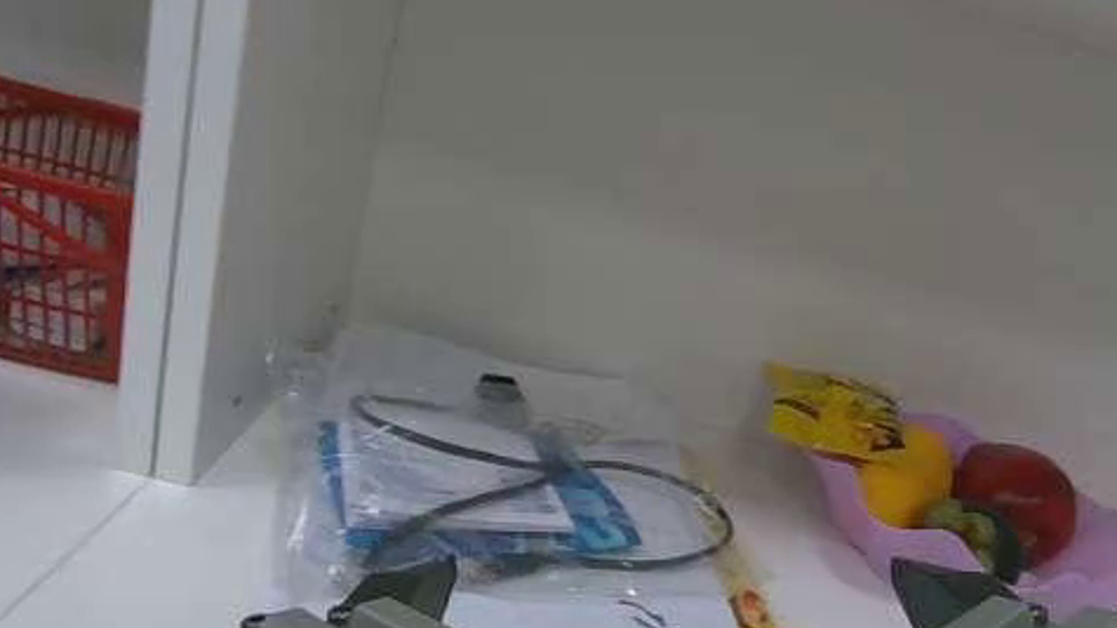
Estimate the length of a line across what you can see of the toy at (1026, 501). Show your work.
Actual size ≈ 7.7 cm
Opposite edges: (972, 450), (1068, 540)
Apparent size = √((1068 - 972)² + (540 - 450)²) = 132 px
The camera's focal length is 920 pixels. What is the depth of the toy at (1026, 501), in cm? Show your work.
Distance = focal length × actual size / apparent size = 920 × 7.7 / 132 = 53.7 cm
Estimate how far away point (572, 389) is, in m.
0.604
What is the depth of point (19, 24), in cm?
58.0
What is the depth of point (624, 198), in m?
0.613
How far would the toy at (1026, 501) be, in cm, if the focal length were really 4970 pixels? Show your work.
Distance = focal length × actual size / apparent size = 4970 × 7.7 / 132 = 289.9 cm
